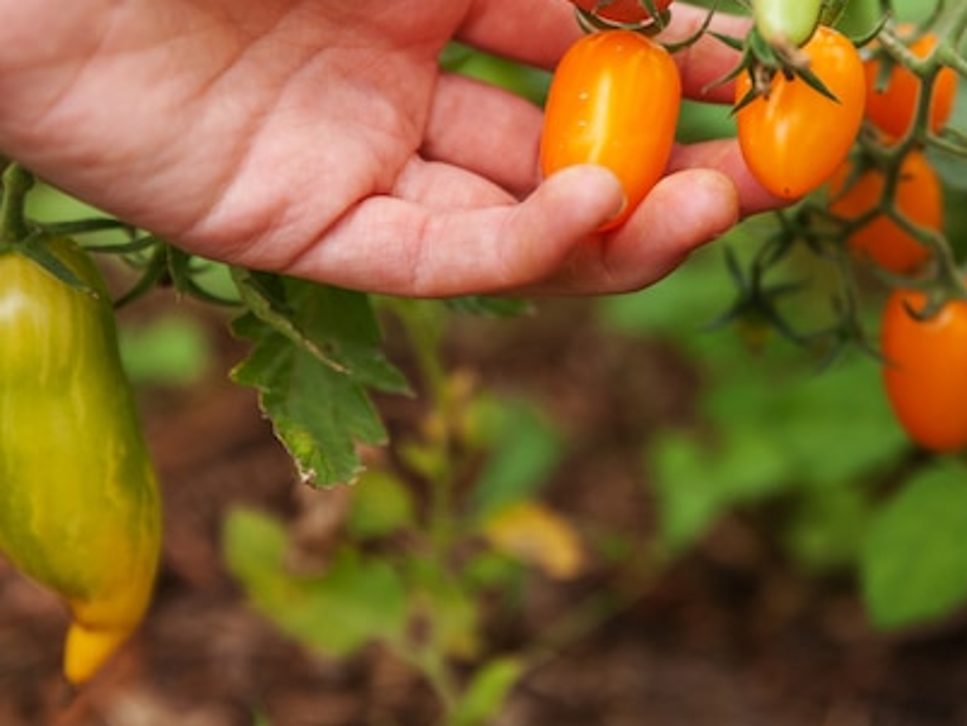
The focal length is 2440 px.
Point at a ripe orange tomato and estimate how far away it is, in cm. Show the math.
Pixel: (613, 112)
Endpoints: (608, 227), (616, 30)
Span in pixels = √((616 − 608)² + (227 − 30)²) = 197 px
Physical span ≈ 3.5 cm
Distance from the camera = focal length × physical span ÷ span in pixels = 2440 × 3.5 ÷ 197 = 43.4 cm
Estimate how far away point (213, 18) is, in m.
0.465
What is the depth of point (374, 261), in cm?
45.5
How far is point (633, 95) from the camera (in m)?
0.432
